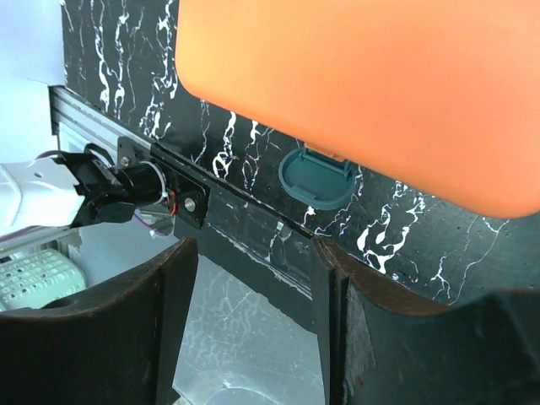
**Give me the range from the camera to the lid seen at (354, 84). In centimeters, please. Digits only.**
14.7

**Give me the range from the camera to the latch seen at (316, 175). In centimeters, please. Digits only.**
20.3

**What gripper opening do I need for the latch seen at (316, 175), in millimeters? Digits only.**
31

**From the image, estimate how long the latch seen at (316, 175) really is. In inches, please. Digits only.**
1.9

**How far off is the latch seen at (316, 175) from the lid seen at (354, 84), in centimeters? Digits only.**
6.7

